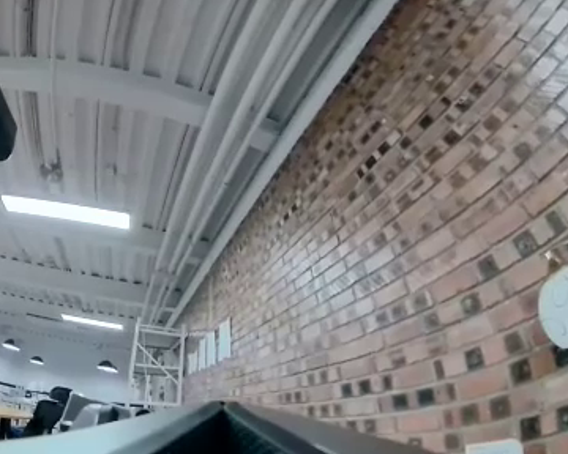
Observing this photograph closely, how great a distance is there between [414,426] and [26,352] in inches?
225.80

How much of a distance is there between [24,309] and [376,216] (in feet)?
18.88

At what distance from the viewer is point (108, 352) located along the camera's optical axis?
3.29 metres

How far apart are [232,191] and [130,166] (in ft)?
3.36

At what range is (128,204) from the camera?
7.327 ft

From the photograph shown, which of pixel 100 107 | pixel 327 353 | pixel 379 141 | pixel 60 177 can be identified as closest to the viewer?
pixel 327 353

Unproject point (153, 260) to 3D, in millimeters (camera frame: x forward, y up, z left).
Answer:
(3024, -438, 1844)

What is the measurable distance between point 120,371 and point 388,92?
17.318ft

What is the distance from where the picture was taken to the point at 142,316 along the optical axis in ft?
10.70

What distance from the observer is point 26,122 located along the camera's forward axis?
4.215ft

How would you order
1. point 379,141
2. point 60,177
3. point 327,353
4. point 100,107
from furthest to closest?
point 100,107
point 60,177
point 379,141
point 327,353

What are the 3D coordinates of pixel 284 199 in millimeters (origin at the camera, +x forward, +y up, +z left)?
(1447, 164, -6)

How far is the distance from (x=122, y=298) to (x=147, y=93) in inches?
124.65

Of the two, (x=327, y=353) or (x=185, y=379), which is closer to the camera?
(x=327, y=353)

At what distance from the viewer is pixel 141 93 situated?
1376mm

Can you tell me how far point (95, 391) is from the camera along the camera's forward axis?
2.78m

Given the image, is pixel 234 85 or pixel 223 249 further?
pixel 223 249

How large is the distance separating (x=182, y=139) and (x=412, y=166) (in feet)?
5.86

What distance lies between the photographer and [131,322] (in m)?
3.49

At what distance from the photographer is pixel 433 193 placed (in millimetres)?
696

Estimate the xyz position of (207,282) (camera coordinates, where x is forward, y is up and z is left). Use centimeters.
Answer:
(232.1, -57.2, 78.5)

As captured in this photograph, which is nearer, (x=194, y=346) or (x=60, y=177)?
(x=60, y=177)

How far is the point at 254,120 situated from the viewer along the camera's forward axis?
4.946 feet
